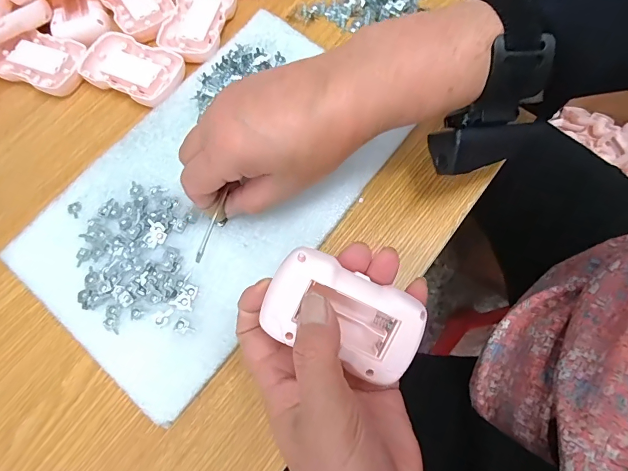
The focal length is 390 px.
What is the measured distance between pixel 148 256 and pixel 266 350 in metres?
0.12

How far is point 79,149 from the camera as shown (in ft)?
1.10

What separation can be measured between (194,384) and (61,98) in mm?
286

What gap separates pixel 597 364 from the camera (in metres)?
0.24

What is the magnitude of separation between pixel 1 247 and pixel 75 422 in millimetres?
151

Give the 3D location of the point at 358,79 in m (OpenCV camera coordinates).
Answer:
(0.024, -0.086, 0.214)

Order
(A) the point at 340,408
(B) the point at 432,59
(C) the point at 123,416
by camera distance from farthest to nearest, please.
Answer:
(C) the point at 123,416 → (B) the point at 432,59 → (A) the point at 340,408

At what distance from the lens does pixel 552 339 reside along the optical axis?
304 mm

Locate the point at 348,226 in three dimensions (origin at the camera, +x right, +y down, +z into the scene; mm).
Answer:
(26, -7, 297)

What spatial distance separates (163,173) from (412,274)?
0.21m

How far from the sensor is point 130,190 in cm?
30.6

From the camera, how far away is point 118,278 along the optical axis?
0.28m

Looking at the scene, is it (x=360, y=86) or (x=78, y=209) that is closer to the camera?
(x=360, y=86)

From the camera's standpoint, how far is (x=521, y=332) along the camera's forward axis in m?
0.35

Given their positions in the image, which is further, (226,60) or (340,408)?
(226,60)

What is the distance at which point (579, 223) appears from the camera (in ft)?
1.69

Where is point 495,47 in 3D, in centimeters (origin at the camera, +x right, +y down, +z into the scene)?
(9.8, -10.1, 21.0)

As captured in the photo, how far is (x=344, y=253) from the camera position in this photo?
0.718ft

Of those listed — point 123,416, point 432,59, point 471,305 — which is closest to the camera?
point 432,59

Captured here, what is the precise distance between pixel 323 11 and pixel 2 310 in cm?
37.2

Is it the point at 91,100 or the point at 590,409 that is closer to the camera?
the point at 590,409

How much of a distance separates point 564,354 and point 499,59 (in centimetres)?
20.1

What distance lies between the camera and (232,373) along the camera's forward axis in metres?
0.26
